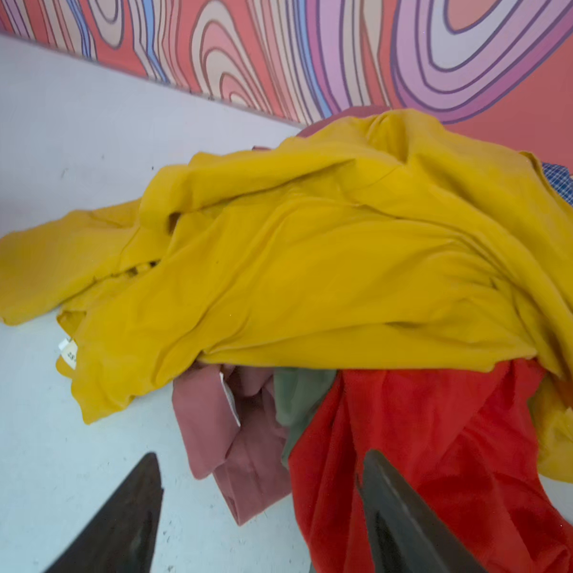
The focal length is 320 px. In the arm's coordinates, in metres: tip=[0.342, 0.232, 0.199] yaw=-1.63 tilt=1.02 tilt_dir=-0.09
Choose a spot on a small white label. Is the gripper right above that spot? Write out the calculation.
Small white label: at (66, 347)
Spot straight below the gripper: (241, 484)
Offset right in the image ≈ -0.156 m
Offset up in the image ≈ 0.098 m
Image right, in the arm's axes = (cos(yaw), sin(yaw)) = (cos(-1.63), sin(-1.63)) = (-0.059, -0.998)
Image up, in the arm's axes = (-sin(yaw), cos(yaw)) = (0.998, -0.059)
Move = offset right × image right + offset up × image up = -0.156 × (-0.059, -0.998) + 0.098 × (0.998, -0.059) = (0.107, 0.150) m
New position = tip + move = (0.342, 0.232) + (0.107, 0.150) = (0.449, 0.382) m
Length of the move = √(0.107² + 0.150²) = 0.184 m
Lined up (within 0.02 m)? 0.184 ≥ 0.02, so no
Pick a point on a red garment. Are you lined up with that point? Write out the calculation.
Red garment: at (448, 422)
Spot straight below the gripper: (241, 484)
Offset right in the image ≈ 0.112 m
Offset up in the image ≈ 0.025 m
Image right, in the arm's axes = (cos(yaw), sin(yaw)) = (cos(-1.63), sin(-1.63)) = (-0.059, -0.998)
Image up, in the arm's axes = (-sin(yaw), cos(yaw)) = (0.998, -0.059)
Move = offset right × image right + offset up × image up = 0.112 × (-0.059, -0.998) + 0.025 × (0.998, -0.059) = (0.018, -0.113) m
New position = tip + move = (0.342, 0.232) + (0.018, -0.113) = (0.360, 0.119) m
Length of the move = √(0.018² + (-0.113)²) = 0.114 m
Lined up (within 0.02 m)? 0.114 ≥ 0.02, so no
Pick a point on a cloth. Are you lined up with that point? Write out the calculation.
Cloth: at (454, 265)
Spot straight below the gripper: (241, 484)
Offset right in the image ≈ 0.123 m
Offset up in the image ≈ 0.103 m
Image right, in the arm's axes = (cos(yaw), sin(yaw)) = (cos(-1.63), sin(-1.63)) = (-0.059, -0.998)
Image up, in the arm's axes = (-sin(yaw), cos(yaw)) = (0.998, -0.059)
Move = offset right × image right + offset up × image up = 0.123 × (-0.059, -0.998) + 0.103 × (0.998, -0.059) = (0.096, -0.129) m
New position = tip + move = (0.342, 0.232) + (0.096, -0.129) = (0.438, 0.103) m
Length of the move = √(0.096² + (-0.129)²) = 0.161 m
Lined up (within 0.02 m)? 0.161 ≥ 0.02, so no
